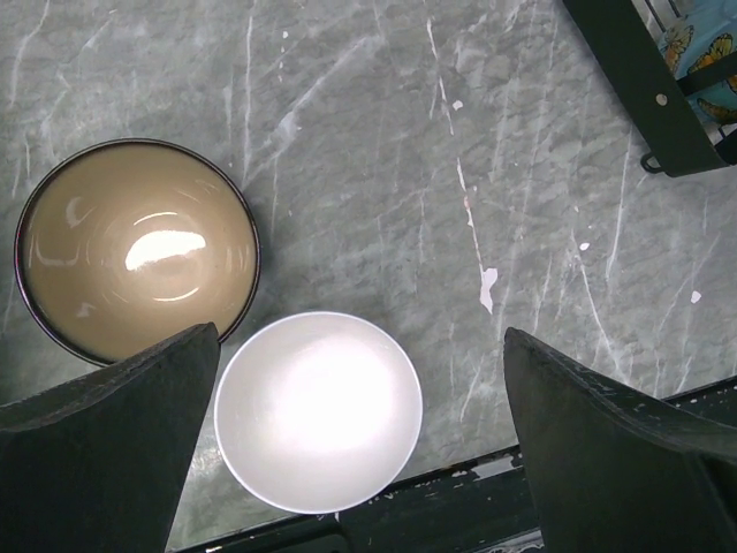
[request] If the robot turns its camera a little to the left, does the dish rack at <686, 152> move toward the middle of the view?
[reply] No
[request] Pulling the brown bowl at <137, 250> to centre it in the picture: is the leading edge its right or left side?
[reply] Right
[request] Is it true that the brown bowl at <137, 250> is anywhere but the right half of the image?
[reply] Yes
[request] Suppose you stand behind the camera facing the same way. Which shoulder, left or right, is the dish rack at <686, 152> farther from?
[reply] Left
